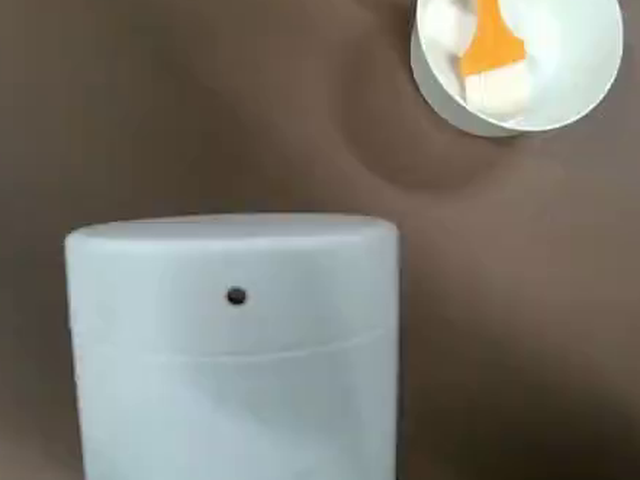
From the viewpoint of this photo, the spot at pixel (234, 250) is 7.6 cm away.
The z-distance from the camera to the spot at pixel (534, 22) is 34.4 cm.
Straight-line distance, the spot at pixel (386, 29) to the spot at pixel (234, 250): 30.8 cm.
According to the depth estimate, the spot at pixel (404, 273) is 33.1 cm from the camera.
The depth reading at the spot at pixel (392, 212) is 33.6 cm.
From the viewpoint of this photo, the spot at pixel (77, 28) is 32.0 cm away.
